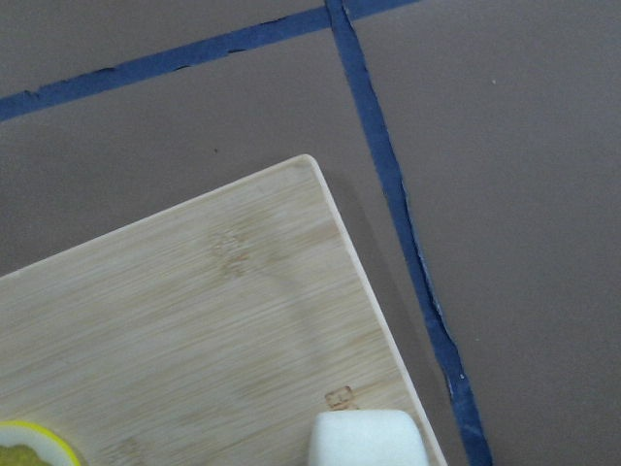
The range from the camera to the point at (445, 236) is 18.4 cm.
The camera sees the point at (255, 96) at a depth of 19.0 cm.
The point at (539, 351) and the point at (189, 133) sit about 16.7 cm from each other.
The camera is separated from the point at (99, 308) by 16.8 cm.
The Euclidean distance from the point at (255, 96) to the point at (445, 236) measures 9.8 cm.
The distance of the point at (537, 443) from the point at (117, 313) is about 16.9 cm.
